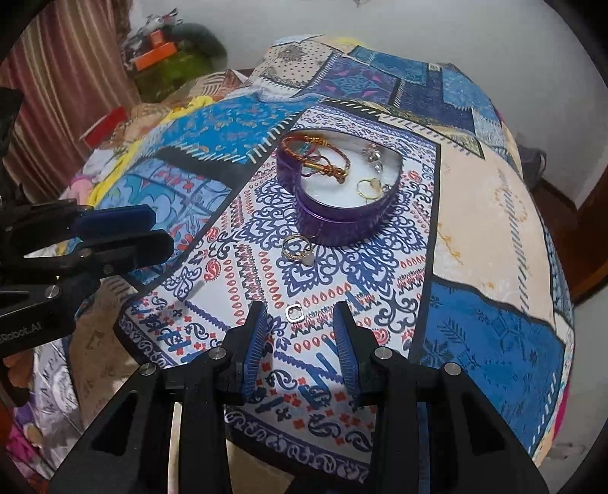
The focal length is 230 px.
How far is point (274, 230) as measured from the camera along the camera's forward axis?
0.528ft

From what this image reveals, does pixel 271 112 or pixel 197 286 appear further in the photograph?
pixel 271 112

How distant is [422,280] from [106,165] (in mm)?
886

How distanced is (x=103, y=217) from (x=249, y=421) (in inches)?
5.17

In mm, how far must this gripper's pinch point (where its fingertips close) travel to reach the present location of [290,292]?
15

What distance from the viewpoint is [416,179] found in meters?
0.196

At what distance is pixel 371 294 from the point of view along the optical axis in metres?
0.130

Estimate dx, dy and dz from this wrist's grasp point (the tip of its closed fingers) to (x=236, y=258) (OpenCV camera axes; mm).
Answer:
(-40, -32, 21)

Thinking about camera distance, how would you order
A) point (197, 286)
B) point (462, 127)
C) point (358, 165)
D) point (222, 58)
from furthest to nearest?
point (222, 58)
point (462, 127)
point (358, 165)
point (197, 286)

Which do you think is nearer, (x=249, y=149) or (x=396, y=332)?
(x=396, y=332)

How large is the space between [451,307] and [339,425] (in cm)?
9.7

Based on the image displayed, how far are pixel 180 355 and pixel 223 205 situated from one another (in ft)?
0.422

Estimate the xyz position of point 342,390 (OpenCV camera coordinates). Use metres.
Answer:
(0.022, 0.065, 0.095)

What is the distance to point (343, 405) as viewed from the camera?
8.8 cm

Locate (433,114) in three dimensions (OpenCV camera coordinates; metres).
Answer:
(0.309, -0.308, 0.399)

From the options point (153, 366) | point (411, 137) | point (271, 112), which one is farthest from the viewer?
point (271, 112)

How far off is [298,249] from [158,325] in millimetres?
103

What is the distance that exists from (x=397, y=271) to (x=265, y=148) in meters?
0.175

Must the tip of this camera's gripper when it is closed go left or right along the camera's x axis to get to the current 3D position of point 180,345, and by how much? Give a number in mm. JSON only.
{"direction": "left", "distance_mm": 67}

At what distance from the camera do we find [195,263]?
158 millimetres

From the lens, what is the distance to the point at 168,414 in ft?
0.187

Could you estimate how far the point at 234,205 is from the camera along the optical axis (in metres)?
0.192

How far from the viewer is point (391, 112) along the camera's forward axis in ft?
0.864

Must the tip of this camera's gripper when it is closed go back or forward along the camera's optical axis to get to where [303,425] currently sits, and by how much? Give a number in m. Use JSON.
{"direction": "back", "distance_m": 0.047}

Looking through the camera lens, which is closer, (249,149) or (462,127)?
(249,149)

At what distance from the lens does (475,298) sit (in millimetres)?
125

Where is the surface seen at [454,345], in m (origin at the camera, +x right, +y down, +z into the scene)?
(0.088, 0.053, 0.102)
